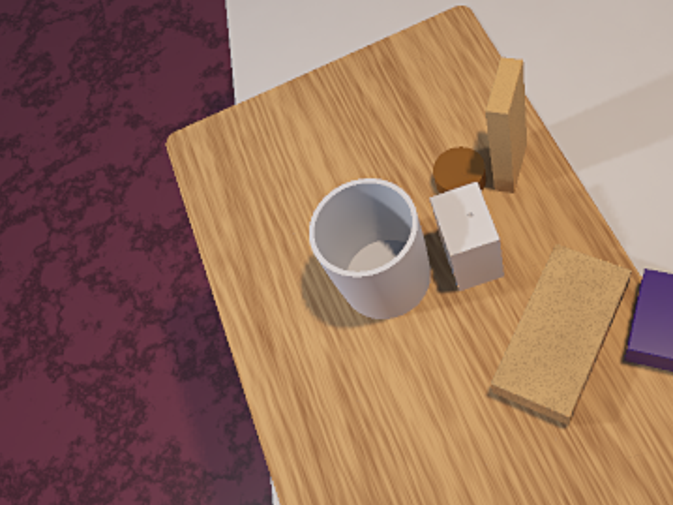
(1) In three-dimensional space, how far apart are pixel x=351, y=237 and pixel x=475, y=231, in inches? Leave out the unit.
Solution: 5.1
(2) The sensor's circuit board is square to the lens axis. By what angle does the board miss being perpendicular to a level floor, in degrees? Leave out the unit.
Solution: 59
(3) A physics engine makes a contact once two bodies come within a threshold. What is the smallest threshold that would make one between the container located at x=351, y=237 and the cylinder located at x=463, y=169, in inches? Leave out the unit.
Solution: 2.2
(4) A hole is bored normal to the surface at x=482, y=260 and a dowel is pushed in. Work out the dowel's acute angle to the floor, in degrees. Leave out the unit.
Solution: 0
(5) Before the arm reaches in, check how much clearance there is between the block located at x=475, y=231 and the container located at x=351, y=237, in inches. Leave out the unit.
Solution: 0.6
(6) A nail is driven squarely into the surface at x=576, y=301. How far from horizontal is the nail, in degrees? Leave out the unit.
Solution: 90
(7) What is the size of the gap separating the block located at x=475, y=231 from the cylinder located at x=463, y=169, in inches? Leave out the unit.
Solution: 1.1
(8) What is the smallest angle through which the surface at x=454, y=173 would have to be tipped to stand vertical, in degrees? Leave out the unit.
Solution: 90
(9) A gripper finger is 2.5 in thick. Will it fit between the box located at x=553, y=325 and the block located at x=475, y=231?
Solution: no
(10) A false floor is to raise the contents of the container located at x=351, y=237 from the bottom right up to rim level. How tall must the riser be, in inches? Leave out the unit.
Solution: 3.9
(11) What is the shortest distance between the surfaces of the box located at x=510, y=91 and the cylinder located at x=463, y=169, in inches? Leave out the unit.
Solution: 0.4
